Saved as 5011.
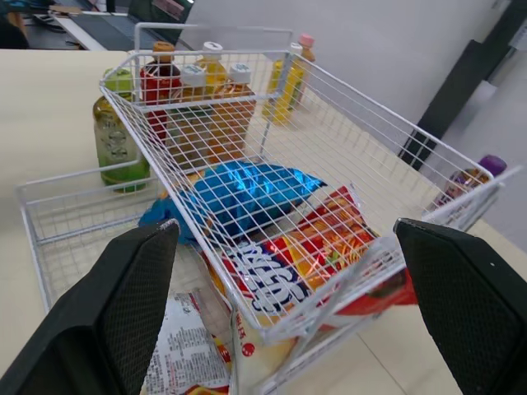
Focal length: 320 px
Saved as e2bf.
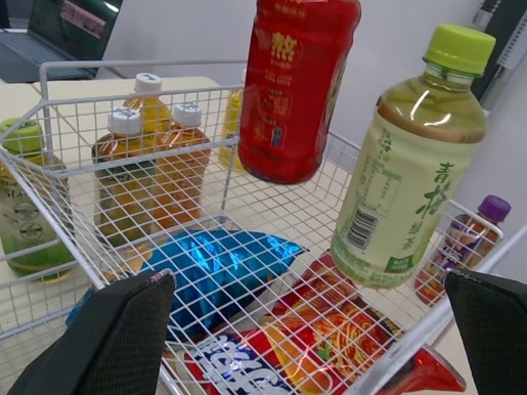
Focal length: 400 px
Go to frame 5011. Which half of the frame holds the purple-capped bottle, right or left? right
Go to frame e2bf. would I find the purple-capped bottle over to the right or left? right
